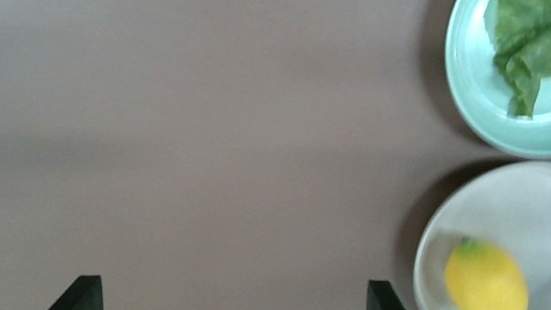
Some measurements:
Question: If the gripper and the lemon were listed in the camera's left-to-right order, would the lemon come first?
Answer: No

Question: If I crop the image to keep only what lies right of the gripper, will the lemon still be in the crop?
Answer: Yes

